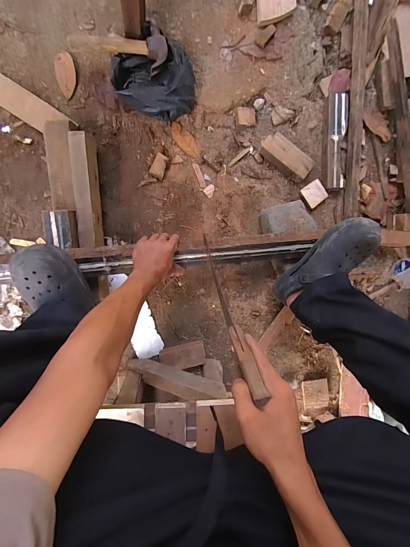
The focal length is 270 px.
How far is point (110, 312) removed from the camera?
14.38 inches

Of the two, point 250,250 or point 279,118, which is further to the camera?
point 279,118

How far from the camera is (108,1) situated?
2.083 ft

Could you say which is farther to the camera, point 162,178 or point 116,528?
point 162,178

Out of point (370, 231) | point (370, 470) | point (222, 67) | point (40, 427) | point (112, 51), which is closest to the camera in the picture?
point (40, 427)

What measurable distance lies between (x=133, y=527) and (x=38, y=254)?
0.417 metres

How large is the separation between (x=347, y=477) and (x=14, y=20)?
3.626ft

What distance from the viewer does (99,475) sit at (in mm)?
287

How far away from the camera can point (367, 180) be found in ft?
2.509

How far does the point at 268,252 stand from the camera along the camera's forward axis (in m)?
0.632

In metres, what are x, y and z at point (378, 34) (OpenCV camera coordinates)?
(0.458, -0.630, 0.707)

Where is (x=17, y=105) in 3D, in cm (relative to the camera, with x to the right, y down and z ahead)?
(-43.7, -39.1, 62.6)

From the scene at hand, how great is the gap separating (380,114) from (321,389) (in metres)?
0.795

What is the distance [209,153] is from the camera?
0.709 m

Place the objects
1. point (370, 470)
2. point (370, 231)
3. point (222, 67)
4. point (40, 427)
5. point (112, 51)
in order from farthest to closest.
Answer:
1. point (222, 67)
2. point (112, 51)
3. point (370, 231)
4. point (370, 470)
5. point (40, 427)

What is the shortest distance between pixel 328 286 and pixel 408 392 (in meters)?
0.238

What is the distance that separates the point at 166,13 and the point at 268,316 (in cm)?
81.8

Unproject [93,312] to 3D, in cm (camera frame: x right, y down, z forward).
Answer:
(-15.0, 5.2, 36.0)

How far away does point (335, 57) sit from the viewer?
74.4cm

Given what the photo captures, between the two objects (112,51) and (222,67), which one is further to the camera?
(222,67)

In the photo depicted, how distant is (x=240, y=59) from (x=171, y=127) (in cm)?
24.8

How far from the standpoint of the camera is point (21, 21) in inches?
24.33

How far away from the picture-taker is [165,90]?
2.052 ft
